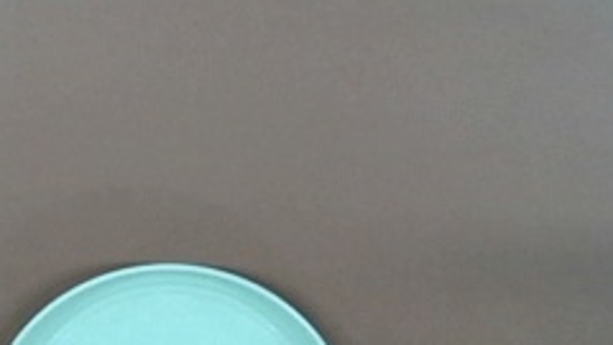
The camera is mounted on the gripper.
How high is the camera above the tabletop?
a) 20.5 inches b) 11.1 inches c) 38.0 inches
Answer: a) 20.5 inches
